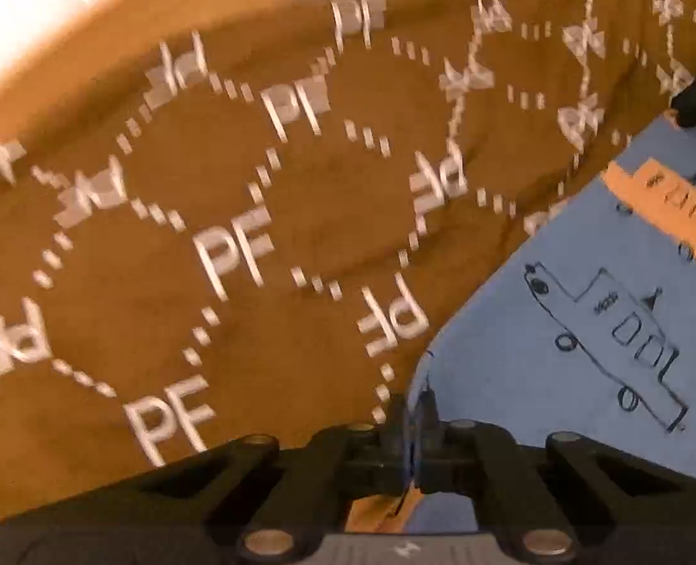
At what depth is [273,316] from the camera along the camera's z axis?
16.9 centimetres

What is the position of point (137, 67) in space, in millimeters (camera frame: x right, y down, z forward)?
(-103, -101, 192)

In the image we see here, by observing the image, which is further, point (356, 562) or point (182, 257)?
point (182, 257)

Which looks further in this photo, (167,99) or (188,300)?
(167,99)

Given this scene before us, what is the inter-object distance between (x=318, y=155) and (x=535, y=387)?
0.131 m

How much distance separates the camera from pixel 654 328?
6.63 inches

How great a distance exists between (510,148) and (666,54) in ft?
0.484

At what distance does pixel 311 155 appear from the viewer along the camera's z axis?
0.644ft

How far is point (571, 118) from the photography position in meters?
0.213

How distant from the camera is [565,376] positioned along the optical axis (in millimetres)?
168

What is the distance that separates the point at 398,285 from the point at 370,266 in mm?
13

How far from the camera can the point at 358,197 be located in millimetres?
193

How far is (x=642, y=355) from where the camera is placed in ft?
0.545

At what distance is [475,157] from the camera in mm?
207

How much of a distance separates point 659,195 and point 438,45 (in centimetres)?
14.0

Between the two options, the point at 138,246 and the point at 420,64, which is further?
the point at 420,64

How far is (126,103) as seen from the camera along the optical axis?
0.608ft

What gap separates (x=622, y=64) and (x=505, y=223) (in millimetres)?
142

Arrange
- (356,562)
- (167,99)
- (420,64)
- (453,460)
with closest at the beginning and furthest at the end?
1. (356,562)
2. (453,460)
3. (167,99)
4. (420,64)

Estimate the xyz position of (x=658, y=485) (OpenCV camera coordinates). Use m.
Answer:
(0.053, 0.036, 0.064)

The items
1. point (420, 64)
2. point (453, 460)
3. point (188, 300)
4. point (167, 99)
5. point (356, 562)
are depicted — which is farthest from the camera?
point (420, 64)

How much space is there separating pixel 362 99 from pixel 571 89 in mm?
116

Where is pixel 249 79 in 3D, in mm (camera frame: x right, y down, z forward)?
(-48, -93, 201)
